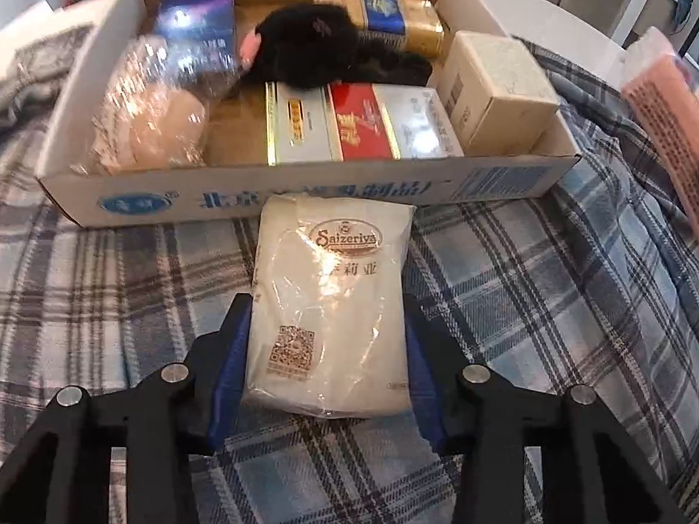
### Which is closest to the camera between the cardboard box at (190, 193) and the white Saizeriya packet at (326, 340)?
The white Saizeriya packet, by the look of it.

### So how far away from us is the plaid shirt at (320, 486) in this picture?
Estimated at 9.8 centimetres.

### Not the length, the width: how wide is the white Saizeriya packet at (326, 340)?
Somewhere near 4.6 centimetres.

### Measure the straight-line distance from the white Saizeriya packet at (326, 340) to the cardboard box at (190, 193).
7.2 centimetres

